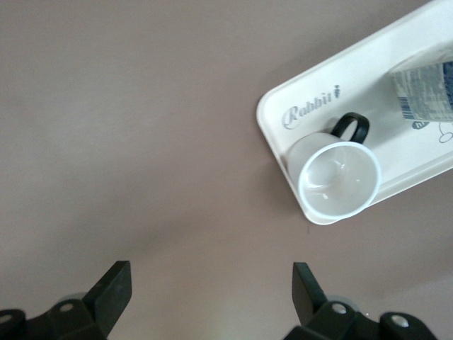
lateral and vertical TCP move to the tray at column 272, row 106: Right: 7.0 centimetres, up: 13.3 centimetres.
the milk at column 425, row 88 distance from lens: 29.9 centimetres.
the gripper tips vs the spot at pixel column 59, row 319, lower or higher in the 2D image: Higher.
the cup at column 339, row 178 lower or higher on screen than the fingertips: Higher.
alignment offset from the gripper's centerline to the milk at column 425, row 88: Right: 22.6 centimetres, up: 14.3 centimetres.
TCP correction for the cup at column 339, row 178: Right: 17.3 centimetres, up: 3.4 centimetres.
